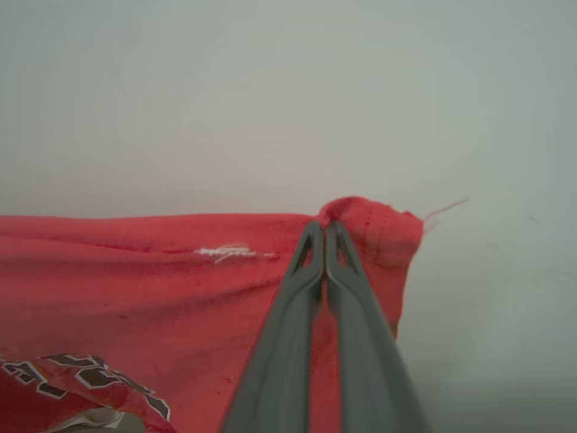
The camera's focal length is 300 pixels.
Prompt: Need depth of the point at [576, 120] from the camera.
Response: 152 mm

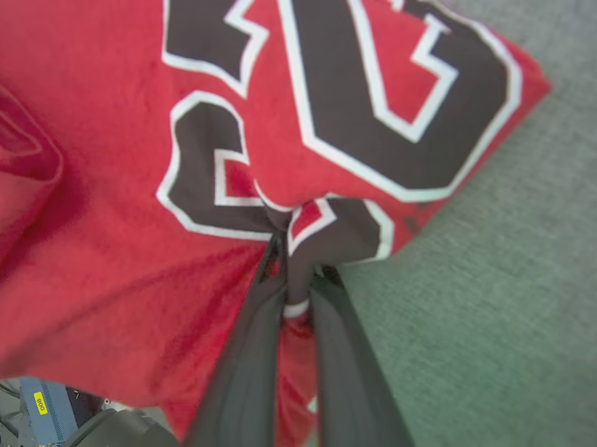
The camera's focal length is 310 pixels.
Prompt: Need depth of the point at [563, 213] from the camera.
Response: 79 mm

